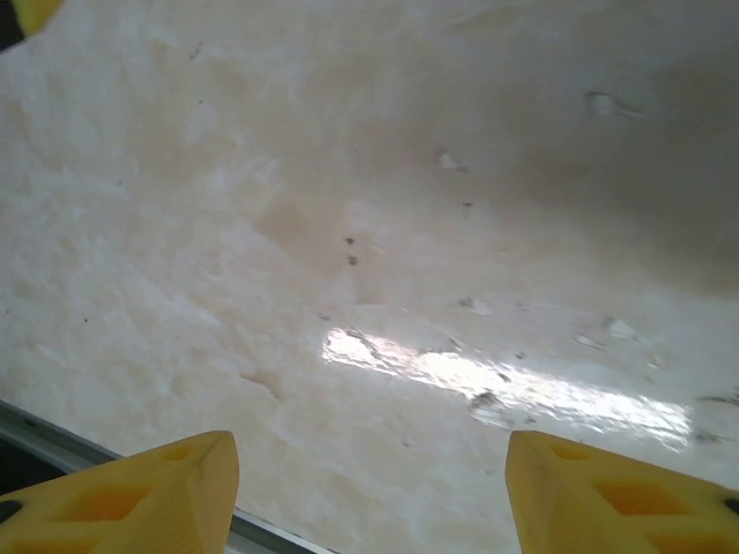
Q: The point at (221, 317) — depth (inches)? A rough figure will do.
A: 9
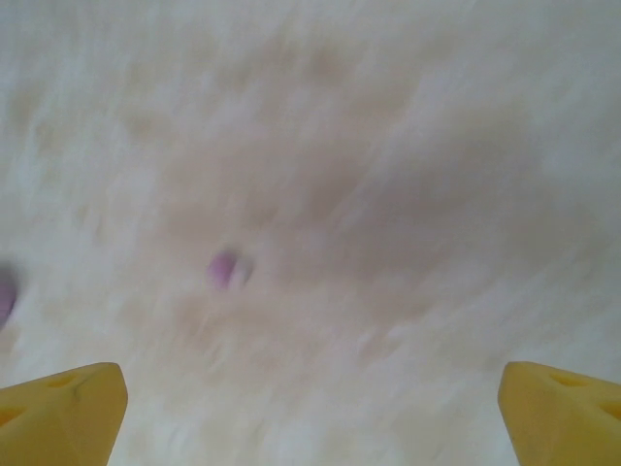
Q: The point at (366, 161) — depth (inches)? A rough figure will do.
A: 11
